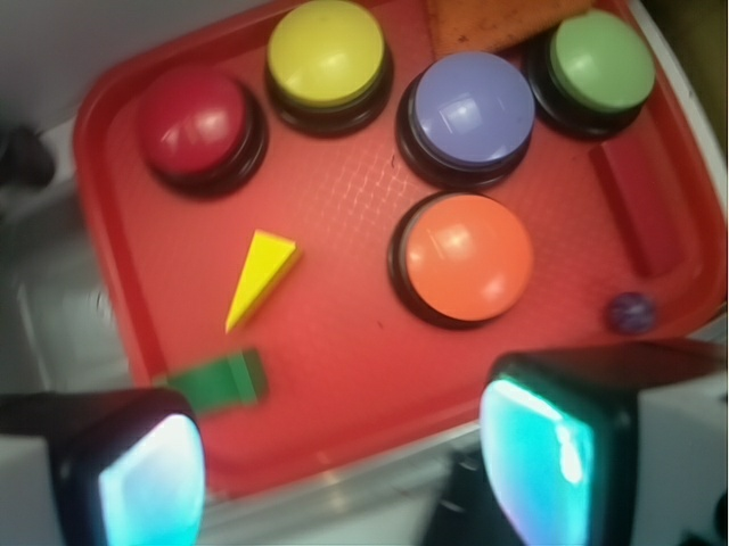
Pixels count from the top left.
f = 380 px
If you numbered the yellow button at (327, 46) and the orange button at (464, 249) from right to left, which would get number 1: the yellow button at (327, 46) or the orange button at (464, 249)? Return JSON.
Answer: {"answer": "the orange button"}
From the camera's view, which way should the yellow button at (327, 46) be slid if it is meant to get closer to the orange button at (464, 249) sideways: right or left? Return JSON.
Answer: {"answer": "right"}
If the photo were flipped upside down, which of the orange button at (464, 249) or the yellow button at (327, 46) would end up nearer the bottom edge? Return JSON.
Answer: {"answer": "the yellow button"}
